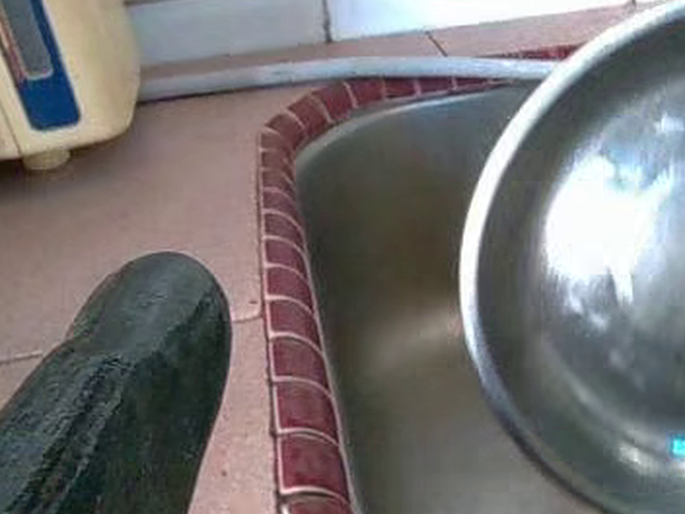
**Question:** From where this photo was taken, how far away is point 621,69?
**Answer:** Roughly 19.0 cm.

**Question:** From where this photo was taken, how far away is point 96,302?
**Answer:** Roughly 8.9 cm.

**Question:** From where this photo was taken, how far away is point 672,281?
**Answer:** Roughly 18.9 cm.

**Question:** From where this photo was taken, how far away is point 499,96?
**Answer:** Roughly 39.5 cm.

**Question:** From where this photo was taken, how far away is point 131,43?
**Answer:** Roughly 36.7 cm.

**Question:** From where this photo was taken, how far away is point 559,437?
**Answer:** Roughly 19.3 cm.

